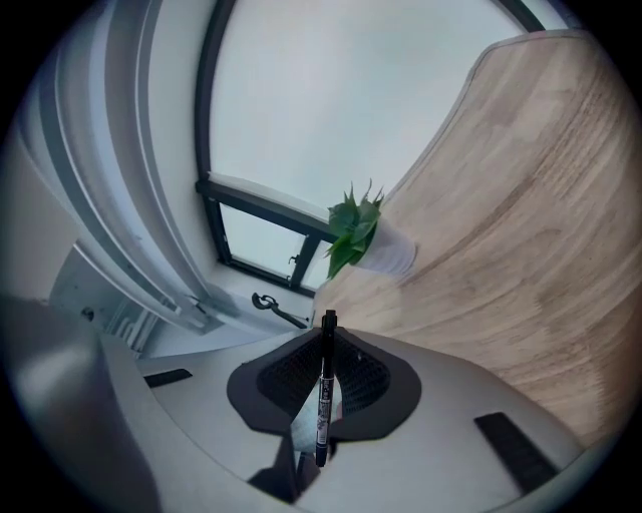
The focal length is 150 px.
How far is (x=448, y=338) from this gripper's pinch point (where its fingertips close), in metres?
0.155

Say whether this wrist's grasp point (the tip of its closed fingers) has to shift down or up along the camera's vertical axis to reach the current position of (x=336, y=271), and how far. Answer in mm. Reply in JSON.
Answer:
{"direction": "up", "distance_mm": 28}

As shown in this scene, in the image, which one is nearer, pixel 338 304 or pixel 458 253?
pixel 458 253

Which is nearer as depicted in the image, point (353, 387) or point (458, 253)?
point (353, 387)

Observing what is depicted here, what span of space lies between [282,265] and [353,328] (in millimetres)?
1208

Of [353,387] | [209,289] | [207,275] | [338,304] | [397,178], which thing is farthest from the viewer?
[209,289]

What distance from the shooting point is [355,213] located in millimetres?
238

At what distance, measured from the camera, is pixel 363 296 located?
0.383 metres

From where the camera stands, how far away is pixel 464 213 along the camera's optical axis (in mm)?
167

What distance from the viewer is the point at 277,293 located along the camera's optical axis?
1.528 metres

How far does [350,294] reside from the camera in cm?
47.0

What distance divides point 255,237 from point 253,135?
78.3cm

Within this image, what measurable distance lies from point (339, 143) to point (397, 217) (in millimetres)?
524

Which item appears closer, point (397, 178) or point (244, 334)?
point (397, 178)

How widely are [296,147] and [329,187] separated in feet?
0.902

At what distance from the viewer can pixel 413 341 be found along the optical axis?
0.183 m

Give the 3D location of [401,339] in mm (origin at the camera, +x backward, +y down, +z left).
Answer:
(-207, 133, -113)

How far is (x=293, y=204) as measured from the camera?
92.1 centimetres

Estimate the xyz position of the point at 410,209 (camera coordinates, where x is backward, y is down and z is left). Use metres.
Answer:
(-0.305, -0.099, -0.180)

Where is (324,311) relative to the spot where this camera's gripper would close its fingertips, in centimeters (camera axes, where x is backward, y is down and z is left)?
(-56.7, 20.8, 1.5)

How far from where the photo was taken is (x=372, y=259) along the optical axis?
229mm

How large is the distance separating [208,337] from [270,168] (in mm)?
2378

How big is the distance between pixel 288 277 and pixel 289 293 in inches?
6.87

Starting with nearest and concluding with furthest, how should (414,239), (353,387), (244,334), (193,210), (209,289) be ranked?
(353,387)
(414,239)
(193,210)
(209,289)
(244,334)

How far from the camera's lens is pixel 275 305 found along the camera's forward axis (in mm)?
1126

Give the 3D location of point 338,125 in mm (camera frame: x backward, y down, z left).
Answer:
(-558, -578, -41)

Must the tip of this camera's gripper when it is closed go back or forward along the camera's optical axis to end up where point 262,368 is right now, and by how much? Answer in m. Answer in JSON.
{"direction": "back", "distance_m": 0.051}
